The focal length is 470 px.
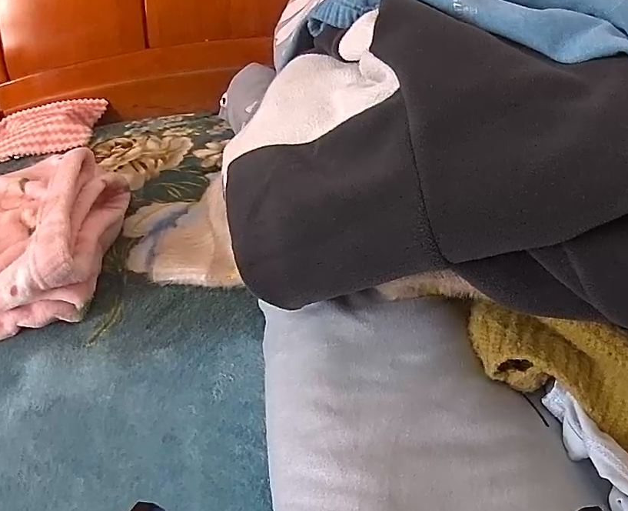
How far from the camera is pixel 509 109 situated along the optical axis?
0.187 metres

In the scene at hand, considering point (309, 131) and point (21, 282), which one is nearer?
point (309, 131)

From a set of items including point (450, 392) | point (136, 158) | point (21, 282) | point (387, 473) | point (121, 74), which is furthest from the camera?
point (121, 74)

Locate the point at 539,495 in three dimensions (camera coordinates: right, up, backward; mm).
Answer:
(101, -103, -172)

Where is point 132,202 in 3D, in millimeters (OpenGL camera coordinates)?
(-200, 66, -498)

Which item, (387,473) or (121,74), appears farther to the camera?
(121,74)

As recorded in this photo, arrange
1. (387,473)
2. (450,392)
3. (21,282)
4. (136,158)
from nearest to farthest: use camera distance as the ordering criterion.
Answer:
(387,473) → (450,392) → (21,282) → (136,158)

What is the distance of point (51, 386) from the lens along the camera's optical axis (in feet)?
0.945

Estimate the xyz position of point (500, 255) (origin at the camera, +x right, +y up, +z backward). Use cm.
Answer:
(8.2, 0.2, -19.9)

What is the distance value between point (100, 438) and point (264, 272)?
0.485ft

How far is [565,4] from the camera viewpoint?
0.738ft

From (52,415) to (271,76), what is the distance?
506 mm

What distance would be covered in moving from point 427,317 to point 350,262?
62mm

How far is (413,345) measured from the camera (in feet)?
0.764

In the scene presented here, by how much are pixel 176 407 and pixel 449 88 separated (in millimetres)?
236

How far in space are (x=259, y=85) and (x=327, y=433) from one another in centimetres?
50.5

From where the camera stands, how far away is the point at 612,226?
17.3 cm

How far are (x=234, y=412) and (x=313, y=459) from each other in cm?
9.1

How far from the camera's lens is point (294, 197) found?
0.773ft

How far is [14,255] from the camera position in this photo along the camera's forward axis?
1.026ft

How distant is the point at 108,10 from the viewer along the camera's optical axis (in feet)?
2.074

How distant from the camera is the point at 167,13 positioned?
25.71 inches
